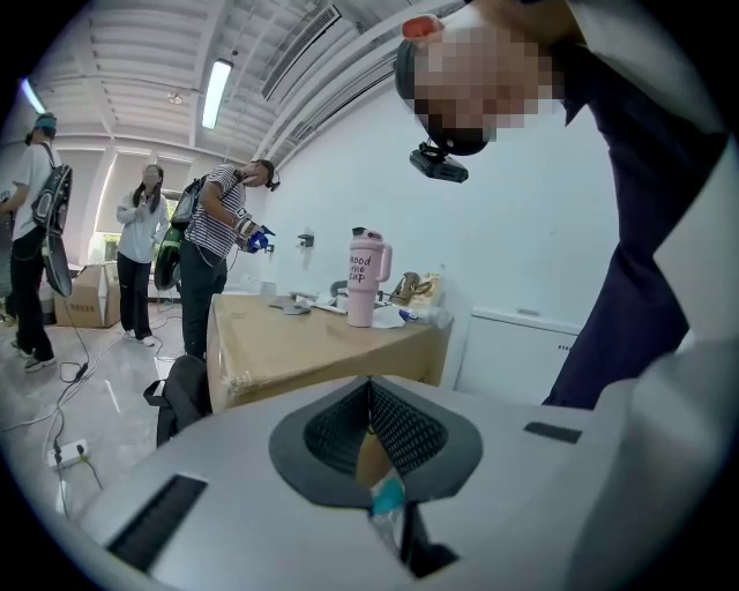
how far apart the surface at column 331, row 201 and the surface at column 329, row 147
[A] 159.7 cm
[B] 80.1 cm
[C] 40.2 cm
[B]
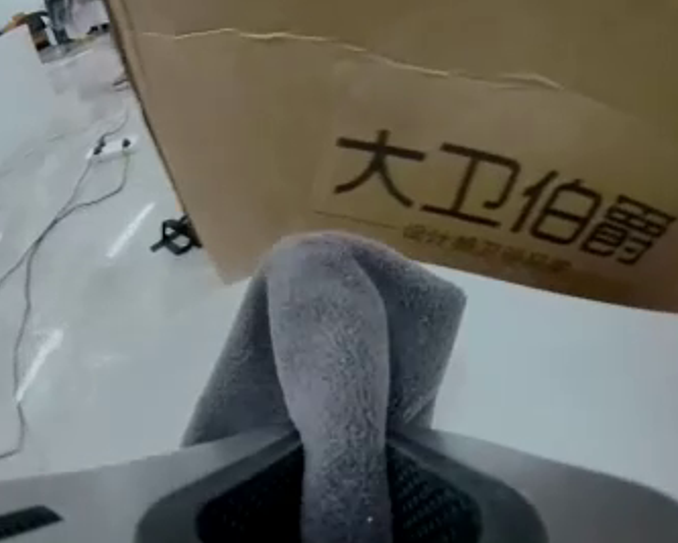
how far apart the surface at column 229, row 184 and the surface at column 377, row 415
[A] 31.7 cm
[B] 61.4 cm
[A]
